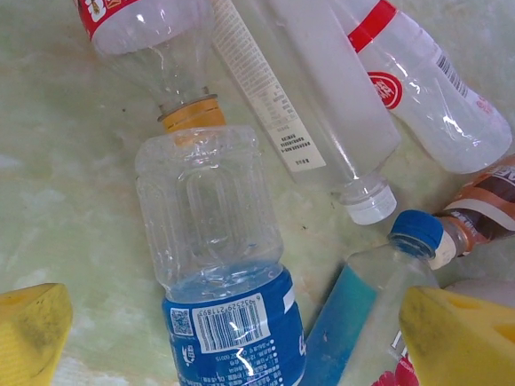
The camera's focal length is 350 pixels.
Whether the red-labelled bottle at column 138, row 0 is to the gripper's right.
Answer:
nope
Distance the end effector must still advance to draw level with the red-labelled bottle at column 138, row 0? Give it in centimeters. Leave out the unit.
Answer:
9
